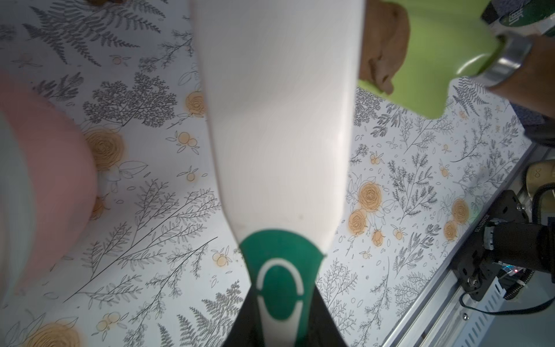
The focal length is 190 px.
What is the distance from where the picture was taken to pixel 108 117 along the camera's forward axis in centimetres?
20.2

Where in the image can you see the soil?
(381, 45)

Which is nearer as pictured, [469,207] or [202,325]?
[202,325]

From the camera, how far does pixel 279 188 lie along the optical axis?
4.9cm

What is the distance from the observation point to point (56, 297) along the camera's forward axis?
0.575ft

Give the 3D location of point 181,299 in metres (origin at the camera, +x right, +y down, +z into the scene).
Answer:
(-0.103, 0.123, 0.202)

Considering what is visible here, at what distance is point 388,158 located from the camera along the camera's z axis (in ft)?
0.98

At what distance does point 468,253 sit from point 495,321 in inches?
4.82

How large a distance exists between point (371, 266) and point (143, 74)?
359mm

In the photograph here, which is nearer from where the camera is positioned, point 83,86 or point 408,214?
point 83,86

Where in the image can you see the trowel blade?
(435, 60)

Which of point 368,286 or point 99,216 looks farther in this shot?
point 368,286

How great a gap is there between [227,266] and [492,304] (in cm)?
43.8

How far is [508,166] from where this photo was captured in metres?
0.38

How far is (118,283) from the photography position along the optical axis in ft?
0.62

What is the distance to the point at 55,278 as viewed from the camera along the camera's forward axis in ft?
0.58

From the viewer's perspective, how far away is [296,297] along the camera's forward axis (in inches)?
2.09

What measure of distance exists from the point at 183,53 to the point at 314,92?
25.1 centimetres

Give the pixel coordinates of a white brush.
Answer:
(279, 120)

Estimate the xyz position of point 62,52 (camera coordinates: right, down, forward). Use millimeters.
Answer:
(-220, -113, 196)
